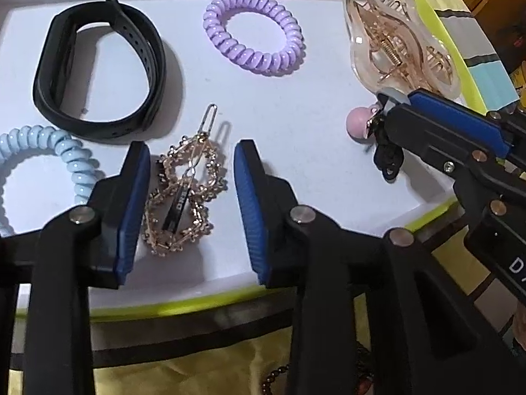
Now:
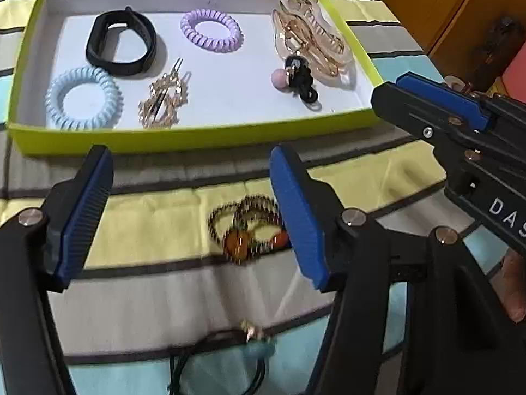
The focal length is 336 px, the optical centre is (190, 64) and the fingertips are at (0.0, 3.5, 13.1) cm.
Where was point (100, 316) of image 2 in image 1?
out of view
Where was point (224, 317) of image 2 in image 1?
out of view
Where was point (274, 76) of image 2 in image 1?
[352, 119]
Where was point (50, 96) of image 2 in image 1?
out of view
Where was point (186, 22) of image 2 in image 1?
[214, 18]
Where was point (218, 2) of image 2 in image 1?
out of view
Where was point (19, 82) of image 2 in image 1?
out of view
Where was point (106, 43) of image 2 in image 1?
[72, 68]
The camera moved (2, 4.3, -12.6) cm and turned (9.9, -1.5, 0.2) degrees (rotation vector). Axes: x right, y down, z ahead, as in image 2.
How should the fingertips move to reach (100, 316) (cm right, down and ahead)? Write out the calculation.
Same point in image 1: out of view, so can't triangulate
Estimated depth ≈ 13.8 cm
Right of the camera ≈ -4.9 cm
Down from the camera ≈ 13.6 cm
Offset = (right, down, depth) − fingertips = (-4.9, 13.6, 13.8) − (0.0, 3.5, 13.1) = (-4.9, 10.1, 0.7) cm
Would closing now pinch that exact spot? no
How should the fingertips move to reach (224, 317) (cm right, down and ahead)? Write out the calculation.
Same point in image 1: out of view, so can't triangulate
Estimated depth ≈ 14.6 cm
Right of the camera ≈ 1.9 cm
Down from the camera ≈ 13.9 cm
Offset = (right, down, depth) − fingertips = (1.9, 13.9, 14.6) − (0.0, 3.5, 13.1) = (1.9, 10.4, 1.5) cm
Would closing now pinch that exact spot? no
